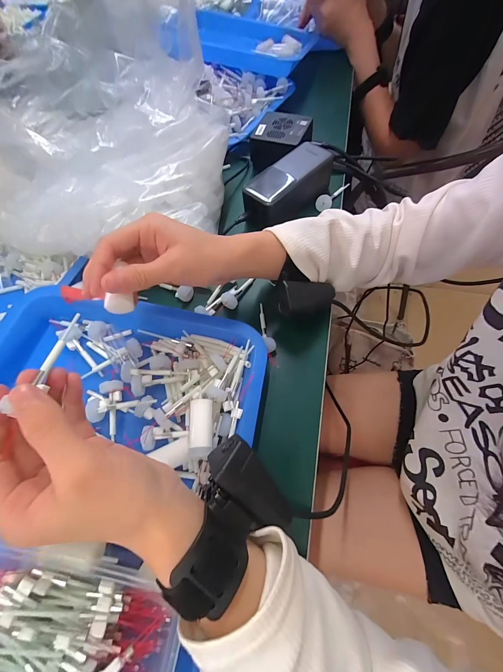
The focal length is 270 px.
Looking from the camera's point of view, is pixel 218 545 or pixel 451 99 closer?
pixel 218 545

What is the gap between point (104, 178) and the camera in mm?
297

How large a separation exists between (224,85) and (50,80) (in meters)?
0.27

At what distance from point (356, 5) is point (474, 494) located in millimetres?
818

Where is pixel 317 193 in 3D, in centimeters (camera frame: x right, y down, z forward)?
(9.5, -20.6, 38.6)

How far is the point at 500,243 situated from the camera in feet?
0.76

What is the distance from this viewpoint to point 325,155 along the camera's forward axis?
359 millimetres

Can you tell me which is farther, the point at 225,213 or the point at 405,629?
the point at 405,629

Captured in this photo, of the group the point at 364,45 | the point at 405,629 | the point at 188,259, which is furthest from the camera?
the point at 364,45

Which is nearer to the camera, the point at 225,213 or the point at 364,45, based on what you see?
the point at 225,213

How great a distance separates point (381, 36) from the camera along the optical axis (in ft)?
2.10

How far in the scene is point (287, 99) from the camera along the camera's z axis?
48.3 cm

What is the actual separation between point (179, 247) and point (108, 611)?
0.25m

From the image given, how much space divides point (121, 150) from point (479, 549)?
0.56 metres

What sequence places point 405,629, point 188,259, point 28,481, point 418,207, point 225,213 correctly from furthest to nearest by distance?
1. point 405,629
2. point 225,213
3. point 418,207
4. point 188,259
5. point 28,481

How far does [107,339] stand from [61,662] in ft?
0.76

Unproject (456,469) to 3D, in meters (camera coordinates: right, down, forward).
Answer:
(0.237, 0.155, 0.308)

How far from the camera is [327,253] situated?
10.23 inches

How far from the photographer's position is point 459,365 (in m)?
0.28

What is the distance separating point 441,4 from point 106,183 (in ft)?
1.88

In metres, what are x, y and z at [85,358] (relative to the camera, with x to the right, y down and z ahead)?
(-0.171, 0.023, 0.275)

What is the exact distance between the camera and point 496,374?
26.3cm

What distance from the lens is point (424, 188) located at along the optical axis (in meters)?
0.71
